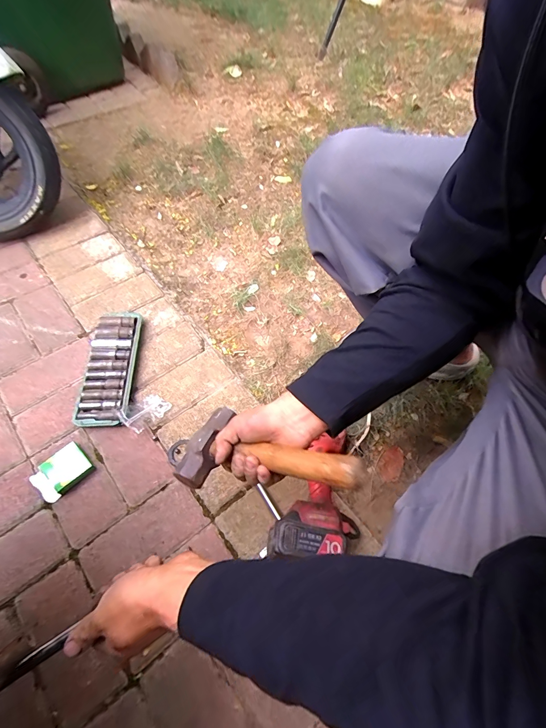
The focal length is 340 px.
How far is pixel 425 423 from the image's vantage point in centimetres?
68.8

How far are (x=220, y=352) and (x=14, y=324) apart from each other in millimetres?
466

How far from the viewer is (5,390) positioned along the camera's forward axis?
0.675 meters

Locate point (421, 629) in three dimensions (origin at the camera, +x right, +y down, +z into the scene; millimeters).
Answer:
(82, 147, 186)

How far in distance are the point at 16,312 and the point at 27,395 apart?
0.224 meters

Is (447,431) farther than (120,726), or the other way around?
(447,431)

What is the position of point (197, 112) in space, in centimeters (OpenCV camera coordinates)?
(-30.4, -100.9, 134.5)

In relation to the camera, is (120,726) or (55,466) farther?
(55,466)

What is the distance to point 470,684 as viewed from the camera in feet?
0.516

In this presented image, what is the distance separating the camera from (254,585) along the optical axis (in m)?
0.257

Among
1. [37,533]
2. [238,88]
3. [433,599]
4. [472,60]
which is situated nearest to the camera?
[433,599]

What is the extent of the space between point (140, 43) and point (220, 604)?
2235mm

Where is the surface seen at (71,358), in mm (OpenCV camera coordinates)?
(-434, -12, 723)

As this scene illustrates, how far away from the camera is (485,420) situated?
0.405m

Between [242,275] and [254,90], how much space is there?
3.557 feet

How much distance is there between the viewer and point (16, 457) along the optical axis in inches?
24.18

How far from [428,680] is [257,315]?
2.358ft

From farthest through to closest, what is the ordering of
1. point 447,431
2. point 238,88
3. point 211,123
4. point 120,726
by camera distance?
point 238,88 → point 211,123 → point 447,431 → point 120,726

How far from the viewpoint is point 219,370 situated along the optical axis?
2.390 ft

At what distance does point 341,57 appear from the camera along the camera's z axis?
62.76 inches

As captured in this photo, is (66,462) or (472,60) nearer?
(66,462)

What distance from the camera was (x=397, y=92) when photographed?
1.473 m

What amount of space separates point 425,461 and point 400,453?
48 millimetres
